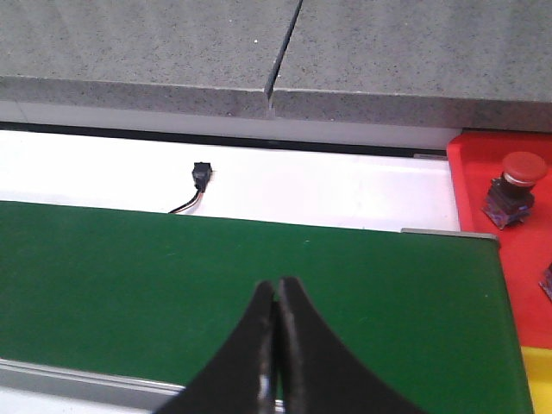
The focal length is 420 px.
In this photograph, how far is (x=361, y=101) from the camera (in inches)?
18.26

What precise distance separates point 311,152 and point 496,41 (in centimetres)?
25.3

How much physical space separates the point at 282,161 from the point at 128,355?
11.80 inches

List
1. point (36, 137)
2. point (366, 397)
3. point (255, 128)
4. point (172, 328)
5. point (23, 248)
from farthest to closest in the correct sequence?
point (36, 137)
point (255, 128)
point (23, 248)
point (172, 328)
point (366, 397)

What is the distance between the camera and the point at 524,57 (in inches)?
19.00

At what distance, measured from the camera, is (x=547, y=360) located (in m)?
0.33

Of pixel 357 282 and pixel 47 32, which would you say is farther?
pixel 47 32

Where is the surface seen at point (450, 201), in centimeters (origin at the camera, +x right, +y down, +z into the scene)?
(19.5, 0.5, 47.1)

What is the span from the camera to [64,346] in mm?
313

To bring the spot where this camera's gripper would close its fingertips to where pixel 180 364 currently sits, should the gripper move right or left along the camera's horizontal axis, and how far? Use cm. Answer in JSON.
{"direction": "left", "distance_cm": 6.8}

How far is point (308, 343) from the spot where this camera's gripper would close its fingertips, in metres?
0.04

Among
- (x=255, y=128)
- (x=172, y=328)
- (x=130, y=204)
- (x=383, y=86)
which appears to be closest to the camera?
(x=172, y=328)

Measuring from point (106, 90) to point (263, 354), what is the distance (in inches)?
19.98

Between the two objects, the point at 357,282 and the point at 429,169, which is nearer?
the point at 357,282

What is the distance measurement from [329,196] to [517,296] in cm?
20.6

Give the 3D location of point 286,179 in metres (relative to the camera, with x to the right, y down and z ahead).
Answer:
(0.016, -0.021, 0.510)

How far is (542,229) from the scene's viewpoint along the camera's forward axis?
431 millimetres

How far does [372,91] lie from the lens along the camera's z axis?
0.46 m

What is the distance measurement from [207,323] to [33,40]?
501mm

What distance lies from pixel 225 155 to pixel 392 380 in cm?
34.7

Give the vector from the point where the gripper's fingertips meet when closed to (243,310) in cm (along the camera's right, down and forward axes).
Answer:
(-2.6, 5.4, 20.6)

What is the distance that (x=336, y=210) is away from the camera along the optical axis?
473 millimetres

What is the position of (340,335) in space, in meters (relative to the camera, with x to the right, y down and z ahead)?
(0.048, 0.099, 0.305)

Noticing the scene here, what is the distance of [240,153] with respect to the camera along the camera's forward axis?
0.55 metres

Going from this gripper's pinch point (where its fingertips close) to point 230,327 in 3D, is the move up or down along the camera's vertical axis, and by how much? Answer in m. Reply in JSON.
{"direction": "down", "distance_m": 0.064}

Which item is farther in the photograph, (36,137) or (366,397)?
(36,137)

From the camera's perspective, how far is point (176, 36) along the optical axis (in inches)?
22.40
